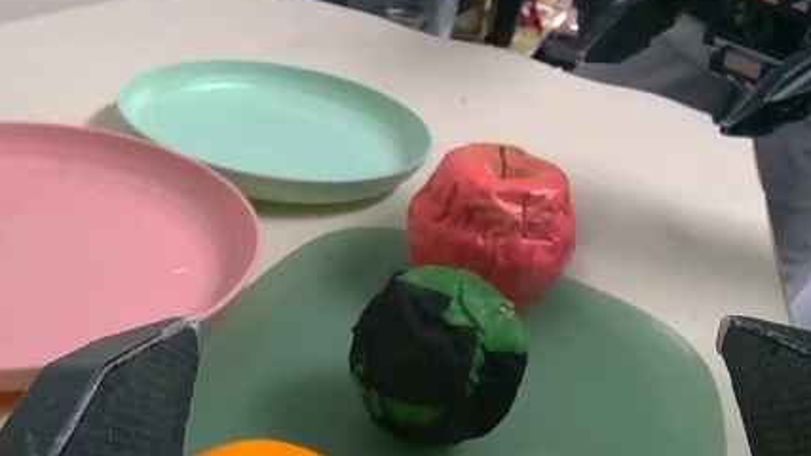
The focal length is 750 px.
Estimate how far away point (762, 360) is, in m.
0.09
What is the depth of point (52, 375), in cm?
7.5
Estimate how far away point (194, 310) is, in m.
0.30
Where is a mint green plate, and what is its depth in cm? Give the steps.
Location: (293, 133)
Opposite edges: (122, 113), (428, 151)
Size in the image = √((428 − 122)² + (151 − 113)²) = 308 px
True size ≈ 18.2 cm
Depth = focal length × true size / size in the image = 750 × 18.2 / 308 = 44.3 cm
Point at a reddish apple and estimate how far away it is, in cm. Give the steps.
Location: (492, 213)
Opposite edges: (425, 188), (572, 249)
Size in the image = √((572 − 425)² + (249 − 188)²) = 159 px
True size ≈ 6.9 cm
Depth = focal length × true size / size in the image = 750 × 6.9 / 159 = 32.5 cm
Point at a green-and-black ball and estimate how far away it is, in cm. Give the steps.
Location: (437, 341)
Opposite edges: (397, 436), (477, 276)
Size in the image = √((477 − 397)² + (436 − 276)²) = 179 px
True size ≈ 5.9 cm
Depth = focal length × true size / size in the image = 750 × 5.9 / 179 = 24.7 cm
